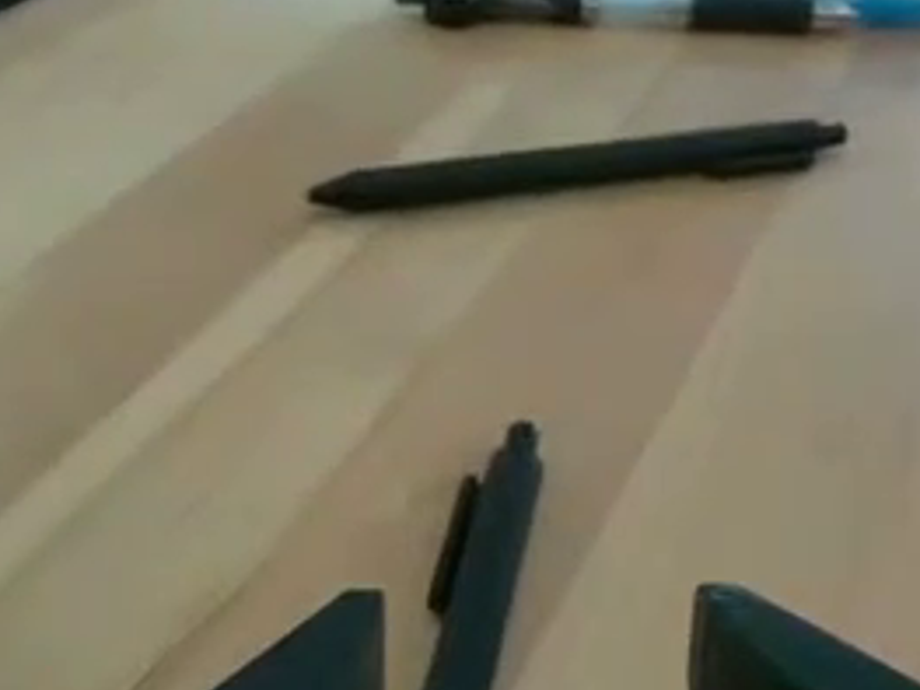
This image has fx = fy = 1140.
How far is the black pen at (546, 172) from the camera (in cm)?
30.0
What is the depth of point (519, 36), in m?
0.35
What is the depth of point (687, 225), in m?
0.28
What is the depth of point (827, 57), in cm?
34.8
